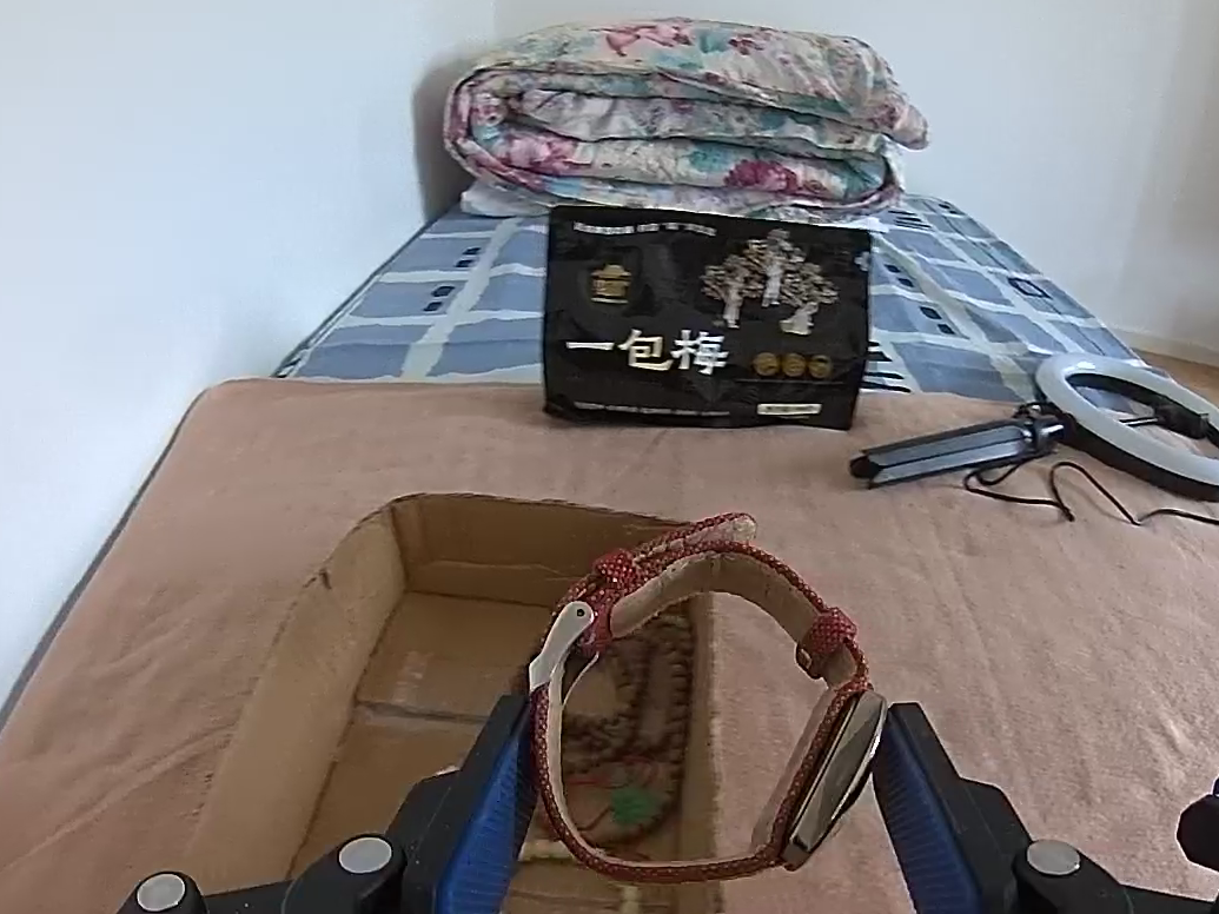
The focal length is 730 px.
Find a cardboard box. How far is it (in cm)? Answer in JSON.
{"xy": [421, 618], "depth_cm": 35.3}
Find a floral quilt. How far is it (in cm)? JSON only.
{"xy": [643, 113], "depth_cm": 97.0}
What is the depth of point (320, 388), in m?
0.526
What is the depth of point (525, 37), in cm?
88.5
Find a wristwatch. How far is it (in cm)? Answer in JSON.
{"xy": [630, 587], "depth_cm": 12.0}
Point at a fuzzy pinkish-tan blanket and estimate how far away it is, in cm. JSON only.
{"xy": [1095, 667], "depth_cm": 36.8}
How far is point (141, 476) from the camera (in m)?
0.420
